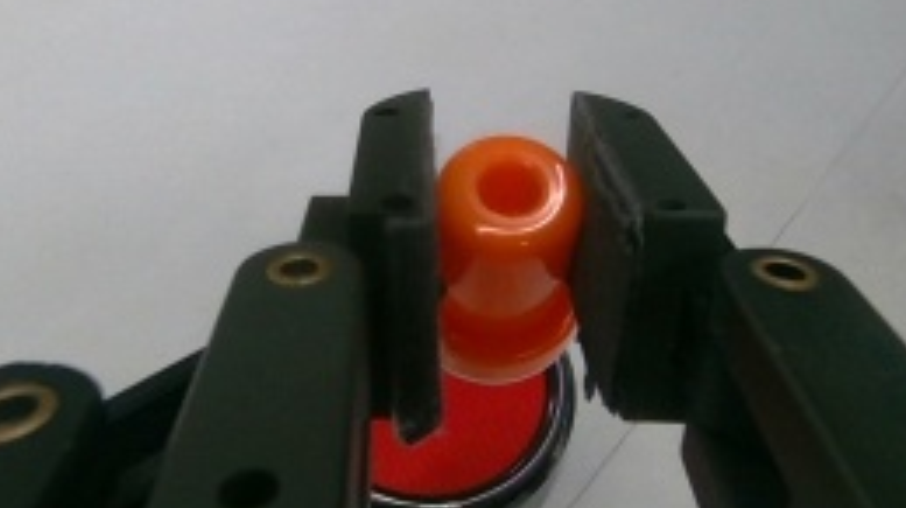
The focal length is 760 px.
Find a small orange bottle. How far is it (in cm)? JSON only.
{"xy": [505, 183], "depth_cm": 9.7}
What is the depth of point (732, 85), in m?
0.268
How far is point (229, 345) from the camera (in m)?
0.063
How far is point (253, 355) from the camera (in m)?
0.062
